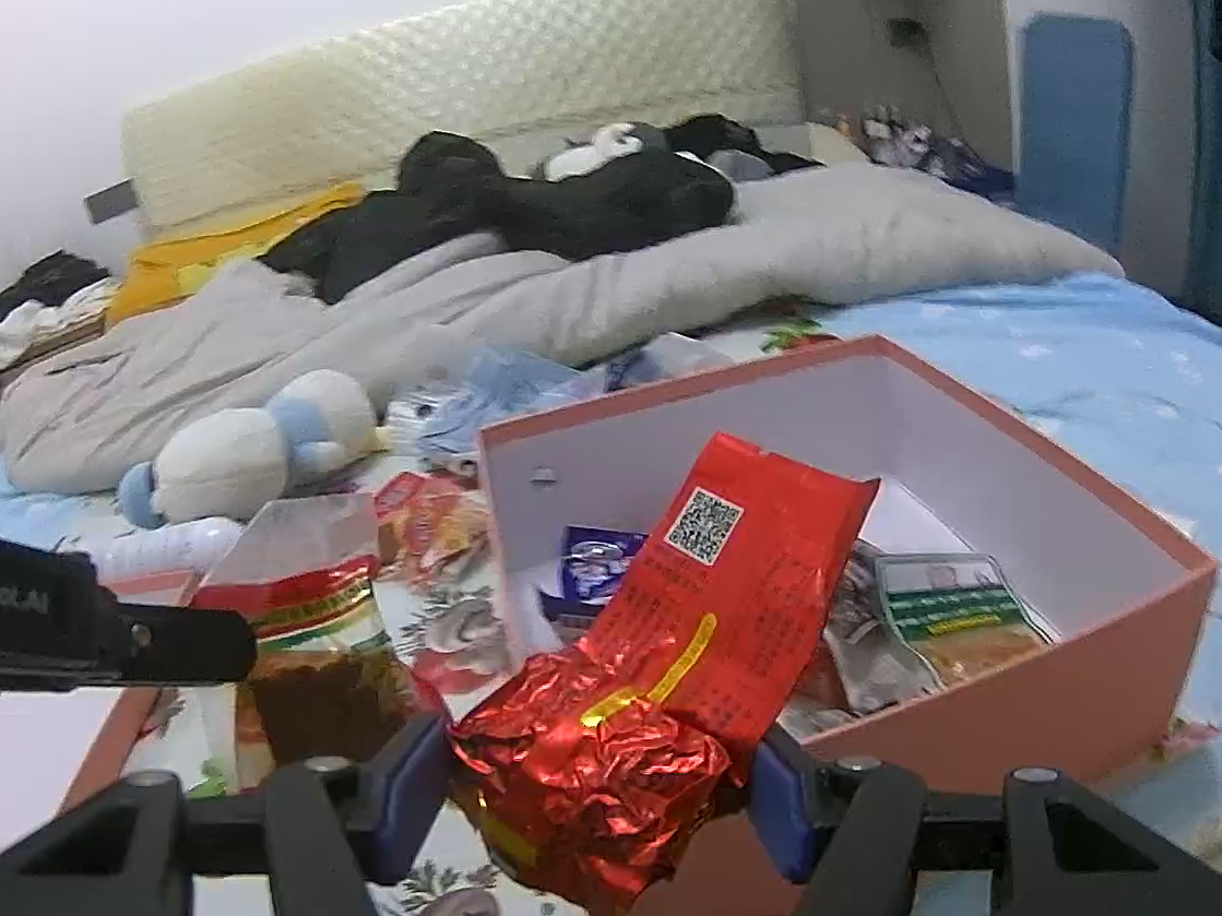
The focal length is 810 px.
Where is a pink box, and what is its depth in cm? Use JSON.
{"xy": [1116, 582], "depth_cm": 35.0}
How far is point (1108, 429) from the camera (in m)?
0.593
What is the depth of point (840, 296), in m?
0.884
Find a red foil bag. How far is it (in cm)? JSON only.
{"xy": [601, 754], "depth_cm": 13.0}
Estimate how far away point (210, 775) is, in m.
0.462
